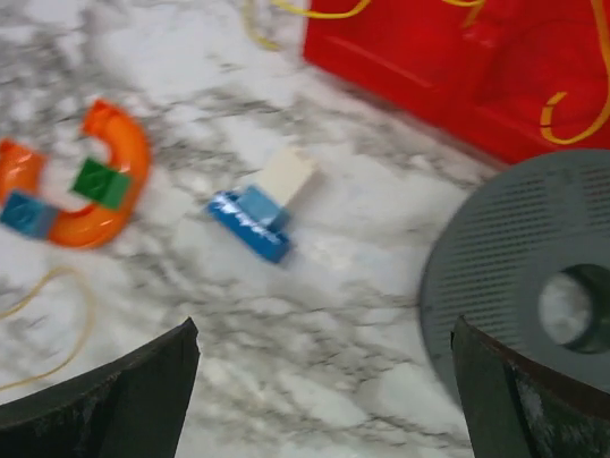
Operator: Would it be wrong to say the gripper is to the right of the black perforated spool in the wrist camera image?
Robot: yes
Operator: If you're looking at the black perforated spool in the image and want to look at the blue block at column 25, row 214 next, which way do you shift your gaze, right or left?
Robot: left
Operator: Suppose a fan blew on the blue block at column 25, row 214 from the side that faces the centre of the picture. Which way would it get pushed, right or left?
Robot: left
Operator: Which side edge of the image, right or left, would the green block at column 98, row 181 reach first if pushed sideways along the shortest route out?
Robot: left
Operator: Would the test x > width / 2 evaluate to true for the green block at column 98, row 181?
Robot: no
